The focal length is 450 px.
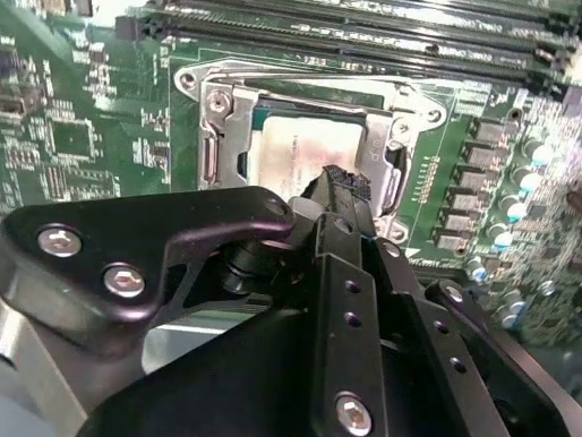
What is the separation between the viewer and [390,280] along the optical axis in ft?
0.35

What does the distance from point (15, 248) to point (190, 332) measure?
163mm

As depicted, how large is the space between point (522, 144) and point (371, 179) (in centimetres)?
6.5

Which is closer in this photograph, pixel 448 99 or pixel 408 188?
pixel 448 99

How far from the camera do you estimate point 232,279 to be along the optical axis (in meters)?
0.11

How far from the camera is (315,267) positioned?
0.322ft

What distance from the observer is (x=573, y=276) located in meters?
0.21

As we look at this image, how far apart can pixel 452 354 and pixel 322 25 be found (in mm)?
117

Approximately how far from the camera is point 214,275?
0.355 feet

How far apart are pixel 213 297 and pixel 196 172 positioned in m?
0.09

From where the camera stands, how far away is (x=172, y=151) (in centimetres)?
18.2

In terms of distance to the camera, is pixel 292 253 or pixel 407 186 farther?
pixel 407 186

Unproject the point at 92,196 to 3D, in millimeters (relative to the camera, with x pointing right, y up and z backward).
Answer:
(-85, 9, -194)

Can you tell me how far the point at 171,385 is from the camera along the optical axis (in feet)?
0.20

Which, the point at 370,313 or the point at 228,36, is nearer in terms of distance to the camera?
the point at 370,313

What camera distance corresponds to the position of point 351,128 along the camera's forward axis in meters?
0.17

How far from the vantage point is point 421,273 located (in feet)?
0.69

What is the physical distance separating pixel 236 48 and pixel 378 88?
5.4cm

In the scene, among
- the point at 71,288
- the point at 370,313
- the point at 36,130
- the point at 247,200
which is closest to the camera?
the point at 71,288

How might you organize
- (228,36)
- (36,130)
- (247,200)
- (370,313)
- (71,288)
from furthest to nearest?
(36,130), (228,36), (247,200), (370,313), (71,288)

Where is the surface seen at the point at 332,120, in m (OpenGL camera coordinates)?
(0.015, 0.036, -0.167)

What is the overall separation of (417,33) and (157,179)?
115mm

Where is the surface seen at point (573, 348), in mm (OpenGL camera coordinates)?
(154, -71, -237)
